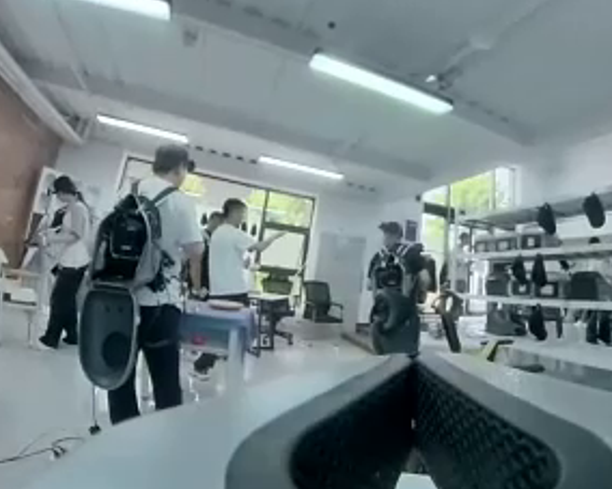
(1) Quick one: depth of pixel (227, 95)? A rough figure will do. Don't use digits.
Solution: Three hundred sixty-eight centimetres
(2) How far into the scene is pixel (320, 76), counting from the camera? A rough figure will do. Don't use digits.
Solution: Two hundred ninety-four centimetres
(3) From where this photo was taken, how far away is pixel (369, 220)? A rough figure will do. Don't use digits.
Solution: Six hundred fifteen centimetres
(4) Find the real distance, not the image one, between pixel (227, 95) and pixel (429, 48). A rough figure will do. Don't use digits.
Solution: Two hundred forty-four centimetres
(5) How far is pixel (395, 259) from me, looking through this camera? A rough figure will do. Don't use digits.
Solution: Two hundred seventy-four centimetres
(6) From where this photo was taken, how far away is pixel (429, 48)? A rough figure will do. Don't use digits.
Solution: Two hundred fourteen centimetres
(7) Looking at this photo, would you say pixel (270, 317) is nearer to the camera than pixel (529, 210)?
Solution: Nope
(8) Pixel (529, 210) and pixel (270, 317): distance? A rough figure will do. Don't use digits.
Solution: Three hundred ninety-three centimetres
